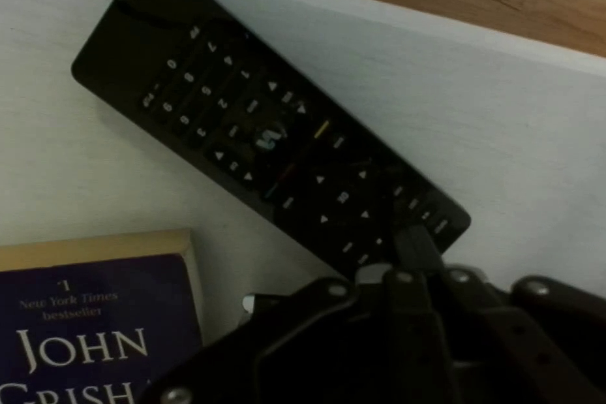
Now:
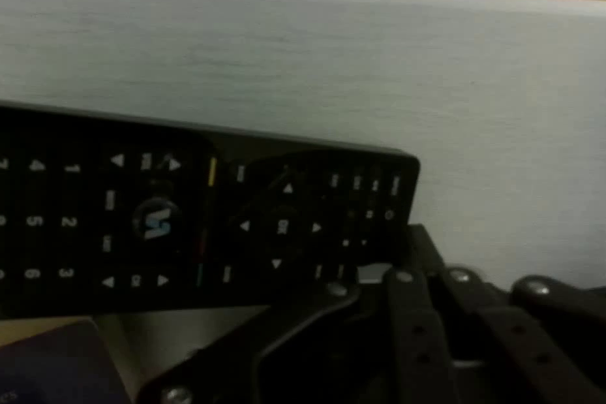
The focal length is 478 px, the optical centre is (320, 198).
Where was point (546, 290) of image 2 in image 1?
on the gripper
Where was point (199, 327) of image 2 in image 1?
[255, 274]
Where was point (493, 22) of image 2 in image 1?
[561, 77]
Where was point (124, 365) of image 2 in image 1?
[196, 292]
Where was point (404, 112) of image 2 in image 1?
[464, 138]
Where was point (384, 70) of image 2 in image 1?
[455, 100]
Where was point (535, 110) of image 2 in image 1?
[578, 159]
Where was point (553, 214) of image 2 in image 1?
[570, 249]
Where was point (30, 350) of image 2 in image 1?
[134, 266]
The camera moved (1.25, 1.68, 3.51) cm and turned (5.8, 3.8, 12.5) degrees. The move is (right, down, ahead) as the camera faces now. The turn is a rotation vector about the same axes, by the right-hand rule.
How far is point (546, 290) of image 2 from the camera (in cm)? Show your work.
Same point in image 1: it moves with the camera, so can't triangulate
Estimated depth ≈ 11.8 cm
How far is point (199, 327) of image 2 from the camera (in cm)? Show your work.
Same point in image 1: (255, 274)
Lens distortion: small
With the camera's turn undone = (255, 274) rotated by (-5.8, -3.8, -12.5) degrees = (245, 342)
Parallax in x = 245 − 199 = 46 px
Pixels from centre = 245 − 320 = -75 px
Depth = (focal length × move right − pixels from centre × move ahead) ÷ parallax = (478 × 1.25 − (-75) × 3.51) ÷ 46 = (597.5 − (-263.25)) ÷ 46 = 860.75 ÷ 46 = 18.7 cm
